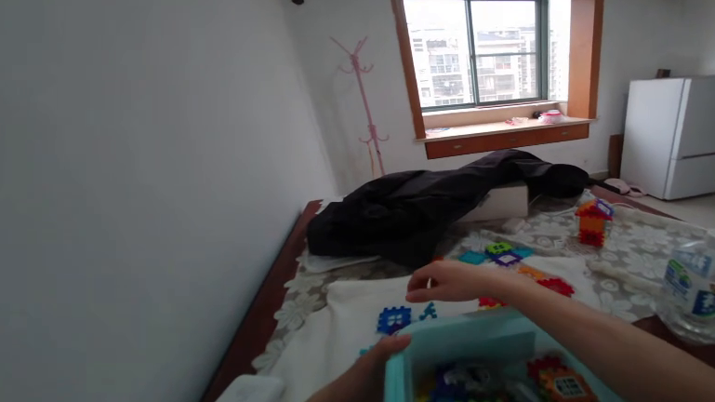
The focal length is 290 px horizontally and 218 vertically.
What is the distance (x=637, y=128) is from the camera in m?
1.752

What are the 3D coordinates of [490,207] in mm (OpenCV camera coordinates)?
(331, 33, 723)

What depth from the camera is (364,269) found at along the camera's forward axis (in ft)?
2.462

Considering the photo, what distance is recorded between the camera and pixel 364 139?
1.917m

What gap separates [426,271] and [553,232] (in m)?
0.420

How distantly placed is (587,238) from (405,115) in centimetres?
163.7

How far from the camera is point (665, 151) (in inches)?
64.05

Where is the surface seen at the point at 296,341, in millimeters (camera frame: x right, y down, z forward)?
(-81, 287, 591)

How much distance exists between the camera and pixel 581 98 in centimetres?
201.8

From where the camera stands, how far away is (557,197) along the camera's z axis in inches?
32.06

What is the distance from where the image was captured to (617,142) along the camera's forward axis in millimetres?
2083

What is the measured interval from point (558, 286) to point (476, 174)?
38.6 cm

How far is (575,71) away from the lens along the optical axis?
1919 millimetres

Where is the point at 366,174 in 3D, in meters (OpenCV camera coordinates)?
(0.057, -0.235, 2.113)

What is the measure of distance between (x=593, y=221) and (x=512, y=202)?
21.3 centimetres

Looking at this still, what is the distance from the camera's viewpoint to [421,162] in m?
2.265
